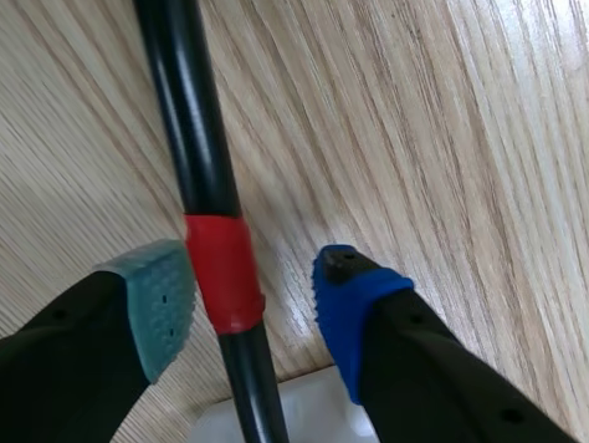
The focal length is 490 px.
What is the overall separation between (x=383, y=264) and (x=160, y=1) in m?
0.089

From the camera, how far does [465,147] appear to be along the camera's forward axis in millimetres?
122

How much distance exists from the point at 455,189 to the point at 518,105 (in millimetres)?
25

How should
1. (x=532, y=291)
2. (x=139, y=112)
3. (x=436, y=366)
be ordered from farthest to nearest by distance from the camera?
(x=532, y=291) → (x=139, y=112) → (x=436, y=366)

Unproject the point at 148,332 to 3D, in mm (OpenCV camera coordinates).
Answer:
(-29, 22, 94)

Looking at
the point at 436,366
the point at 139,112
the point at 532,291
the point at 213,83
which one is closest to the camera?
the point at 436,366

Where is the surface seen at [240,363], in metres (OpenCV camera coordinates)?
(-0.012, 0.033, 0.111)

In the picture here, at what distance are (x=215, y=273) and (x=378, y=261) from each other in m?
0.055

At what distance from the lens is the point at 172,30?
0.279ft

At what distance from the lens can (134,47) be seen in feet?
0.368

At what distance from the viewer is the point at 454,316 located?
0.485 ft

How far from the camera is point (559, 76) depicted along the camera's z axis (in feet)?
0.372

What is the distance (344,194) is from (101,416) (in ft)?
0.254

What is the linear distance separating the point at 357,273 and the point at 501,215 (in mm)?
57

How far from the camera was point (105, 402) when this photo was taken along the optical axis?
84 mm

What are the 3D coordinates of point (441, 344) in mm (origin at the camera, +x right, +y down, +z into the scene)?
(24, 20, 77)

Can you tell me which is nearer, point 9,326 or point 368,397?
point 368,397

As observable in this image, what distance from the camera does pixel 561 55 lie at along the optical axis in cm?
11.1

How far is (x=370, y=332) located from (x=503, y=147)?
0.063m

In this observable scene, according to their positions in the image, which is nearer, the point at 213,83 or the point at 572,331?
the point at 213,83

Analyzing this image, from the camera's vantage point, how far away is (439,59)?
0.368 feet

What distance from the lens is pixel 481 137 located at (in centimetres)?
12.1
